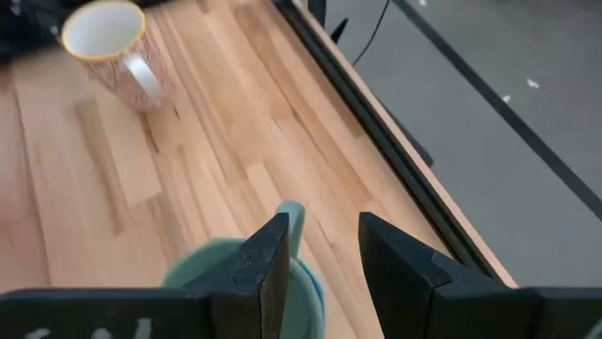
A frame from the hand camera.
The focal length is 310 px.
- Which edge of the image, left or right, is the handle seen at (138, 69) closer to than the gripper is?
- Left.
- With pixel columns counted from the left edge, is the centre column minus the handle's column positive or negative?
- Positive.
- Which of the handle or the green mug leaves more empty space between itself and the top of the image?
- The green mug.
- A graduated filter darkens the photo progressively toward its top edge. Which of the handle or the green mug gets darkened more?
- The handle.
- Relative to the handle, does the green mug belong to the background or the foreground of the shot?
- The foreground.
